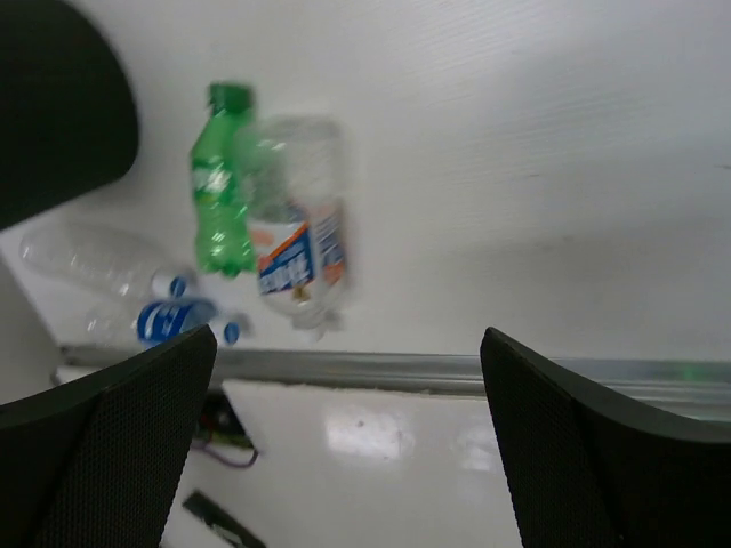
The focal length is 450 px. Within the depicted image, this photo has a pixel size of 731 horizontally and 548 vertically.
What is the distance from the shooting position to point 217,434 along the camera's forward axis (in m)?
0.650

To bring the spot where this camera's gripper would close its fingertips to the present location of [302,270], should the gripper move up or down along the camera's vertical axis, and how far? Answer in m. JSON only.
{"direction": "up", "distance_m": 0.025}

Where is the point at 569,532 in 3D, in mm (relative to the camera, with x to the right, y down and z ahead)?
(39, 48, 85)

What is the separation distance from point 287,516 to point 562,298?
0.572 m

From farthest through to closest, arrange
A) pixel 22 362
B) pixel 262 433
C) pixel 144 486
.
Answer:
1. pixel 22 362
2. pixel 262 433
3. pixel 144 486

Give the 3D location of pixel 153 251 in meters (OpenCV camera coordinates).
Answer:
(-0.247, -0.034, 0.518)

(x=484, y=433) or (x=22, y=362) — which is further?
(x=22, y=362)

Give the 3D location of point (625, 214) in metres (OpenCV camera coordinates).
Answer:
(0.174, -0.045, 0.298)

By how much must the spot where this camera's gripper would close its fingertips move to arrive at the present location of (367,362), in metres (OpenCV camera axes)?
(0.008, 0.068, 0.316)

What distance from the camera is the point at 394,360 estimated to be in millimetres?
448

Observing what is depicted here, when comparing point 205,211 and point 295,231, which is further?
point 205,211

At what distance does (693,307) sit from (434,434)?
26.6cm

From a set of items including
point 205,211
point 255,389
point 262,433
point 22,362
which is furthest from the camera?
point 22,362

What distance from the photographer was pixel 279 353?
51.5 cm

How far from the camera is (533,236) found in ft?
1.086

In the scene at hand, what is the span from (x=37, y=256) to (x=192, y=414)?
540 mm

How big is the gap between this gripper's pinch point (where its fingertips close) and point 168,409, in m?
0.059

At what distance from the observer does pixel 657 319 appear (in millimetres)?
324

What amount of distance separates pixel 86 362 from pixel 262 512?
38.1 cm

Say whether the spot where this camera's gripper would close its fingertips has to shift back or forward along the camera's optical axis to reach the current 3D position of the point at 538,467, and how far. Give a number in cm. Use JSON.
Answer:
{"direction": "back", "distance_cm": 5.0}

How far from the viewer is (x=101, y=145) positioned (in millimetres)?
403

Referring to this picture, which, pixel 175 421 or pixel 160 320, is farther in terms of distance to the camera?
pixel 160 320

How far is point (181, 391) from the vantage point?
122 millimetres

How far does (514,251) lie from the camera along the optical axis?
343mm

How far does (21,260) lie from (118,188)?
29.7 cm

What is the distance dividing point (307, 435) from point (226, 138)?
37.2cm

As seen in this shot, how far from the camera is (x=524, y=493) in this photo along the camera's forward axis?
107mm
